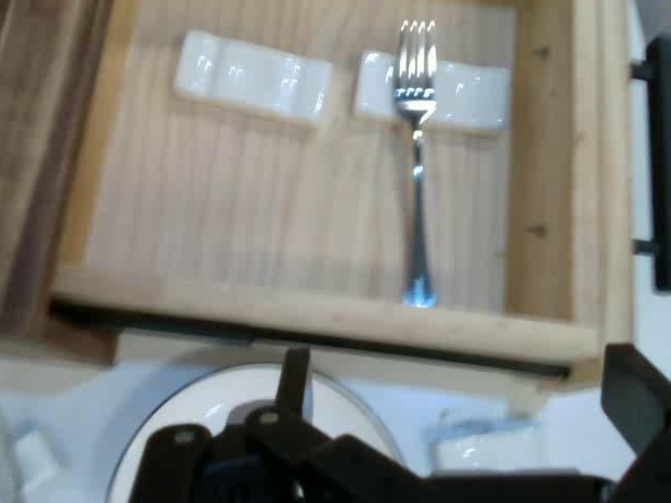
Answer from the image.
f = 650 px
depth at the point at (x=184, y=131) - 46.2cm
the fork @ (x=417, y=120) distance to camera - 45.5cm
depth of the point at (x=401, y=236) - 44.6cm
the point at (x=424, y=108) depth (from camera) - 45.2cm
further back: the point at (x=107, y=166) or the point at (x=77, y=330) - the point at (x=107, y=166)
the point at (x=312, y=344) z-depth - 38.3cm
